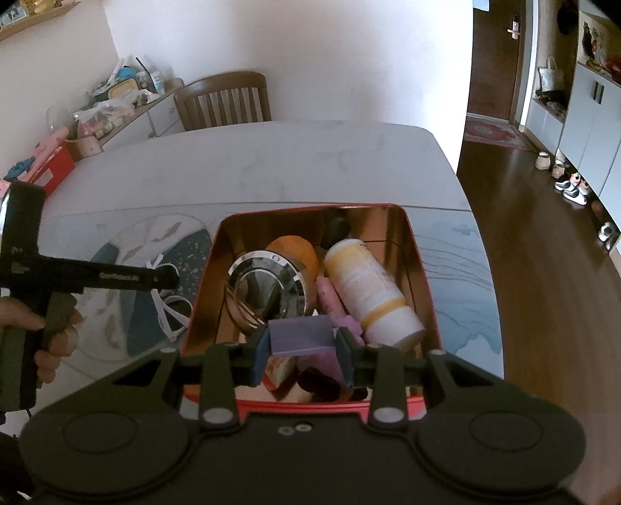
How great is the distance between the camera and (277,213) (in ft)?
0.900

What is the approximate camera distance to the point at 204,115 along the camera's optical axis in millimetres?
1144

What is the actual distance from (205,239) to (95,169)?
58.2cm

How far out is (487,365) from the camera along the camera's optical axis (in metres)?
0.206

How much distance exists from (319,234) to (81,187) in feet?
2.235

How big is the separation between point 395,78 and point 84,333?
1.250 meters

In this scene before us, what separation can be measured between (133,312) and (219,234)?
0.491 ft

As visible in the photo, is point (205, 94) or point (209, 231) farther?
point (205, 94)

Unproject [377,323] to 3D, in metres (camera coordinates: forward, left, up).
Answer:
(0.196, -0.051, -0.041)

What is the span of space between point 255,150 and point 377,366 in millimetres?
491

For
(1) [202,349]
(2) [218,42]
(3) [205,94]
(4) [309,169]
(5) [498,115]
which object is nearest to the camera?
(1) [202,349]

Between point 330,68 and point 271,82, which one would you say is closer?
point 330,68

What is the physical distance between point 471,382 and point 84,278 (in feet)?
0.772

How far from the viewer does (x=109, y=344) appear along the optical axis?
267 millimetres

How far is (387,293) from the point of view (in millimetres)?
208

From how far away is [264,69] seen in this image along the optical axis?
1.005m

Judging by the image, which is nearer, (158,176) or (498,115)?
(158,176)

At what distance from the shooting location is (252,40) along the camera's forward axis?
0.904 m

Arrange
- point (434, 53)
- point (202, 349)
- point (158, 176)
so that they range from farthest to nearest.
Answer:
point (434, 53)
point (158, 176)
point (202, 349)

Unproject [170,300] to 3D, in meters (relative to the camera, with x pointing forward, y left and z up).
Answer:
(0.297, 0.151, -0.039)

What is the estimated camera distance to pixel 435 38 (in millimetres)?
765

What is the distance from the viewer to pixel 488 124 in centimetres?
207.2

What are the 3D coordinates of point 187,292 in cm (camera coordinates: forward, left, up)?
(30.3, 13.2, -3.1)
